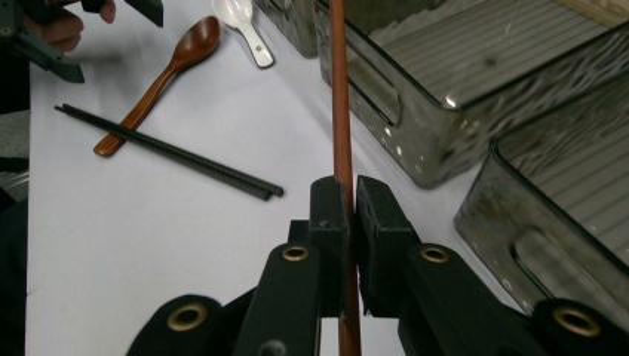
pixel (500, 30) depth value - 29.7 centimeters.
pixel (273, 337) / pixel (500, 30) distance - 34.6 centimeters.
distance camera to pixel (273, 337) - 4.8 centimeters.
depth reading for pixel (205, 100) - 29.7 centimeters.
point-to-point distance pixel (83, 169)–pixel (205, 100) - 11.7 centimeters.
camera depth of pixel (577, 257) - 12.0 centimeters.
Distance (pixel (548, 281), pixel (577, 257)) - 2.8 centimeters.
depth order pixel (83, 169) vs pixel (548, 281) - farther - Pixel (83, 169).
